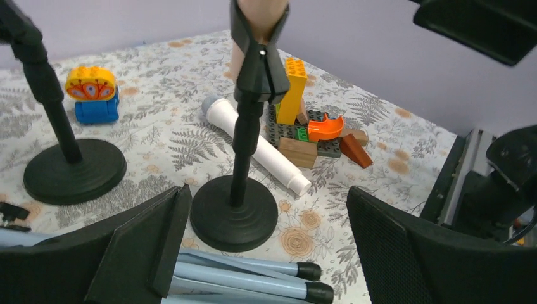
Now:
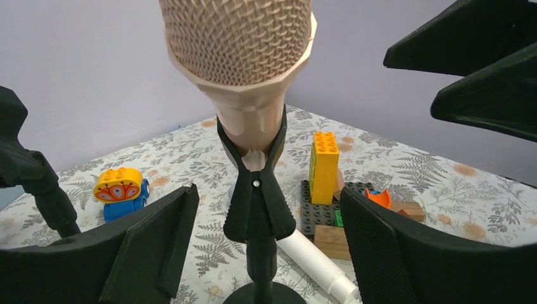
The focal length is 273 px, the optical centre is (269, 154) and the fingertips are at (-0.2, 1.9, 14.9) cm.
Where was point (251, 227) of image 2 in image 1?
[256, 84]
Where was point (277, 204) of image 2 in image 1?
[277, 75]
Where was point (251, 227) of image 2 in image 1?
[257, 84]
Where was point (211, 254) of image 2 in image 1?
[186, 155]
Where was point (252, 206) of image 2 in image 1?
[258, 69]
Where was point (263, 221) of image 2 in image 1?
[265, 83]
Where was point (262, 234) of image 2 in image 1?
[266, 93]
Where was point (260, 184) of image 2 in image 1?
[266, 53]
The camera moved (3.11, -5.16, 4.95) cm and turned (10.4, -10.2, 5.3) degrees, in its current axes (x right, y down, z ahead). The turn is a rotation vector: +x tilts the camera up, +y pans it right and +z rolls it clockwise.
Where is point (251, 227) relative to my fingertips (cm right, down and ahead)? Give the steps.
Match in image 1: (256, 84)
Lens distortion: small
Without the rotation = (256, 84) rotated by (-10.4, 10.2, -5.3) degrees = (301, 134)
Disparity in y = 134 - 227 = -93 px
Pixels from centre = 134 - 154 = -20 px
Depth = (focal length · move down - pixels from centre · move ahead) / disparity = (273 · (-5.16) - (-20) · 4.95) / (-93) = (-1408.68 - (-99)) / (-93) = -1309.68 / (-93) = 14.1 cm
Right of the camera = (x - centre x) · depth / focal length = (251 - 269) · 14.1 / 273 = -0.9 cm
Down from the camera = (y - centre y) · depth / focal length = (227 - 154) · 14.1 / 273 = 3.8 cm
Offset = (right, down, depth) - fingertips = (-0.9, 3.8, 14.1) - (-0.2, 1.9, 14.9) = (-0.7, 1.9, -0.8) cm
Is that point where the fingertips would close? yes
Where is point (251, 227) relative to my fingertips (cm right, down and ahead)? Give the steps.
Match in image 1: (257, 84)
Lens distortion: small
Without the rotation = (257, 84) rotated by (-10.4, 10.2, -5.3) degrees = (301, 134)
Disparity in y = 134 - 227 = -93 px
Pixels from centre = 134 - 154 = -20 px
Depth = (focal length · move down - pixels from centre · move ahead) / disparity = (273 · (-5.16) - (-20) · 4.95) / (-93) = (-1408.68 - (-99)) / (-93) = -1309.68 / (-93) = 14.1 cm
Right of the camera = (x - centre x) · depth / focal length = (251 - 269) · 14.1 / 273 = -0.9 cm
Down from the camera = (y - centre y) · depth / focal length = (227 - 154) · 14.1 / 273 = 3.8 cm
Offset = (right, down, depth) - fingertips = (-0.9, 3.8, 14.1) - (-0.2, 1.9, 14.9) = (-0.7, 1.9, -0.8) cm
Is that point where the fingertips would close? yes
